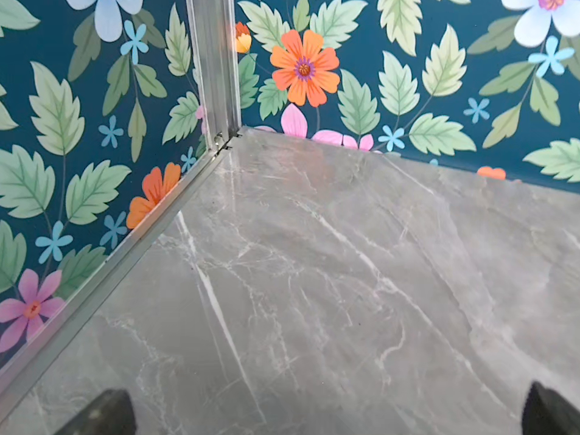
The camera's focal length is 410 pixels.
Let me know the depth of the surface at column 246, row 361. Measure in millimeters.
294 mm
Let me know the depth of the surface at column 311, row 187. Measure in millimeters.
439 mm
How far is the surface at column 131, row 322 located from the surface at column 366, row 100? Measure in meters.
0.325 m
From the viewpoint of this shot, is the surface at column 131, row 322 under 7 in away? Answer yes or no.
no
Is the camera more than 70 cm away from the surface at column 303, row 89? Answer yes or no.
no
